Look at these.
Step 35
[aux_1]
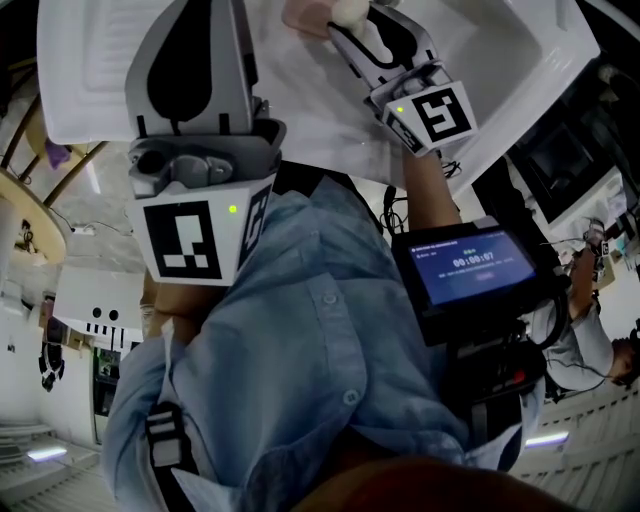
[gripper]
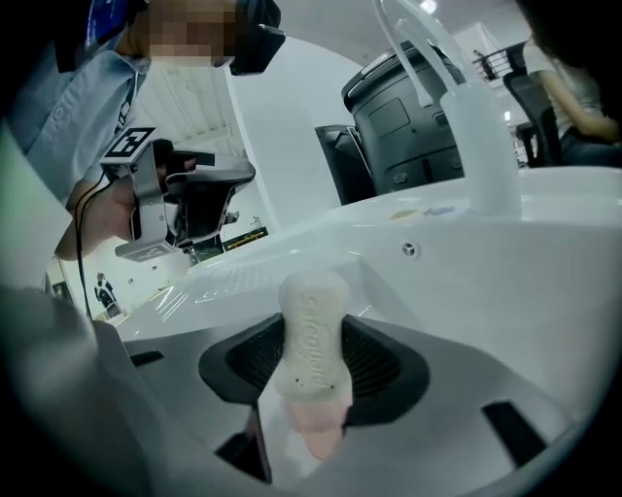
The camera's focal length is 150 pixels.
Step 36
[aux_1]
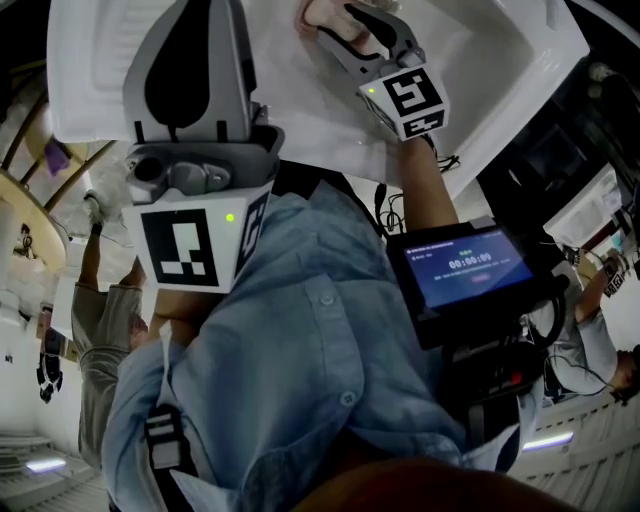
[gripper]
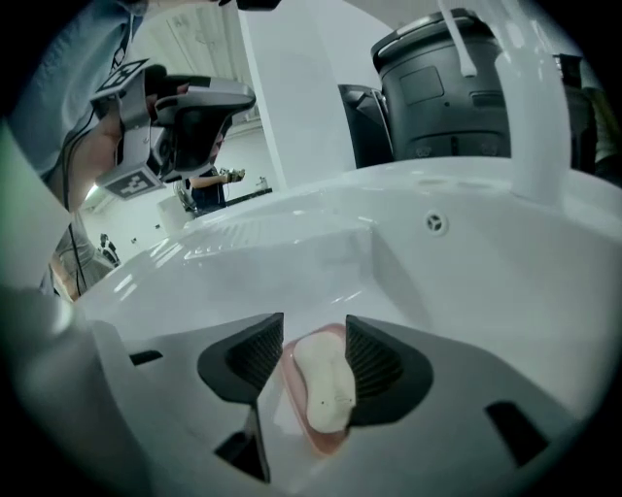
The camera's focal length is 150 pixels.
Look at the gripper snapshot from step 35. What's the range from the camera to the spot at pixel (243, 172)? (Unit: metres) 0.163 m
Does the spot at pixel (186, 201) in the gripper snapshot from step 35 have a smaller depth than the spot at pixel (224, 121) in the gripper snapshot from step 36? No
